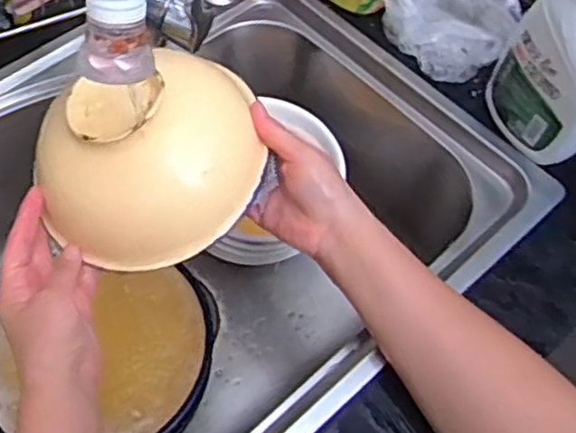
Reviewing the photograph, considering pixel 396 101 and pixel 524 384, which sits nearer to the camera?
pixel 524 384

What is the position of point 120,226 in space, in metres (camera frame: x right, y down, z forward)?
(-0.121, 0.008, 0.477)

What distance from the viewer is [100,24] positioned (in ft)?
1.07

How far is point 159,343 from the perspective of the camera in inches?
21.97

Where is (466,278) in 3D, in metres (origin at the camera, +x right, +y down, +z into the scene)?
(0.138, 0.048, 0.538)

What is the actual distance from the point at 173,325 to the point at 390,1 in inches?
14.48

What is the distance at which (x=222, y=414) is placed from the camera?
671 mm

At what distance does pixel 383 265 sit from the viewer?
1.557ft

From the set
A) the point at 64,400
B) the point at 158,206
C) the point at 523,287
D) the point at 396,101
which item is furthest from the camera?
the point at 396,101

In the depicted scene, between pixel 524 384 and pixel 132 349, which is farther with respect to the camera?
pixel 132 349

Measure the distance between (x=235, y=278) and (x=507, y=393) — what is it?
0.36m

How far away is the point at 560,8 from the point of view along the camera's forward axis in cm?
50.4

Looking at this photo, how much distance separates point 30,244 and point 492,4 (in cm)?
46.3

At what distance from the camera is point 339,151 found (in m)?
0.67

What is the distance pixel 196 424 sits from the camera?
0.66 m

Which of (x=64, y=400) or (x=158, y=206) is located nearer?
(x=64, y=400)

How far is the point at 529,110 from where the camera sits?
1.851 ft

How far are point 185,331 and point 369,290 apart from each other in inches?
6.95

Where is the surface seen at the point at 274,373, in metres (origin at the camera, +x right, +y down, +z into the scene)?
(-0.015, 0.161, 0.692)

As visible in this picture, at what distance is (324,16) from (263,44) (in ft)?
0.21

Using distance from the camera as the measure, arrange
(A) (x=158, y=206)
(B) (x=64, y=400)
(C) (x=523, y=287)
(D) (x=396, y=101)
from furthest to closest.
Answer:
(D) (x=396, y=101)
(C) (x=523, y=287)
(A) (x=158, y=206)
(B) (x=64, y=400)

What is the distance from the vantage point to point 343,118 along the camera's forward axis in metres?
0.71

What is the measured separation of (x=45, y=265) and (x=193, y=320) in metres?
0.14
